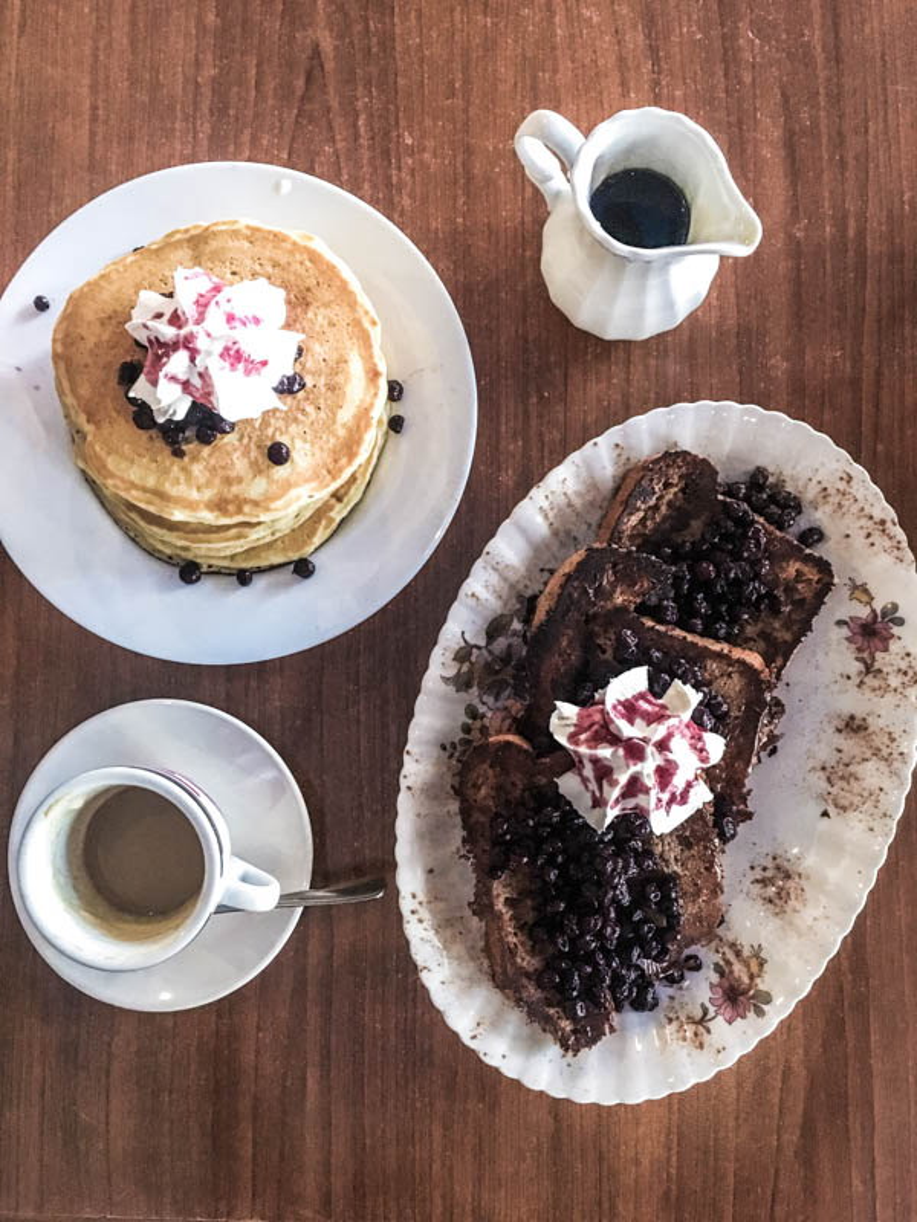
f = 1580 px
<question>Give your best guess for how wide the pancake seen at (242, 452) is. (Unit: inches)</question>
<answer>Close to 5.3 inches.</answer>
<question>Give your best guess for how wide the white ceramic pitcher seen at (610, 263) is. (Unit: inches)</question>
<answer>Close to 4.1 inches.</answer>
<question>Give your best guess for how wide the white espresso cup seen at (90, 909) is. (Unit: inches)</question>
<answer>Close to 3.3 inches.</answer>
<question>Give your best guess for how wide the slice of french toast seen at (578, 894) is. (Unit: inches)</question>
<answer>Close to 4.4 inches.</answer>
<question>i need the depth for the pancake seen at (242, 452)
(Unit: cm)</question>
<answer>Depth: 65.6 centimetres.</answer>
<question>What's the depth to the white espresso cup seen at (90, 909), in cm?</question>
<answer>That's 68.4 centimetres.</answer>
